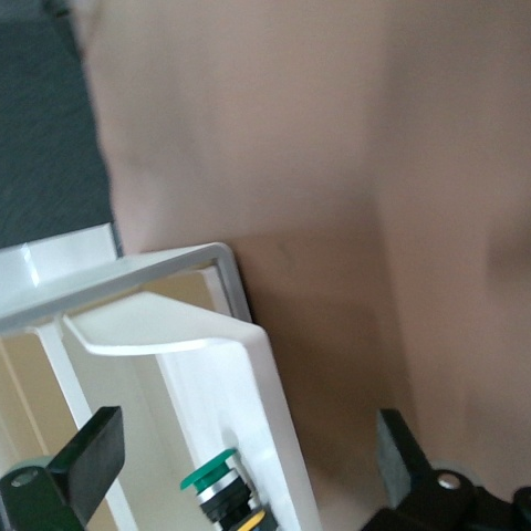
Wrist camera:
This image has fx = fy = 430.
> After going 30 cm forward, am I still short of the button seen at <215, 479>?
No.
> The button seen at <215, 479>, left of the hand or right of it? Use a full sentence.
To bring the tool in line with the button seen at <215, 479>, nudge it left.
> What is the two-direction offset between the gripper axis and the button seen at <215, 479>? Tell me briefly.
Shift 3.5 cm left and 10.4 cm down.
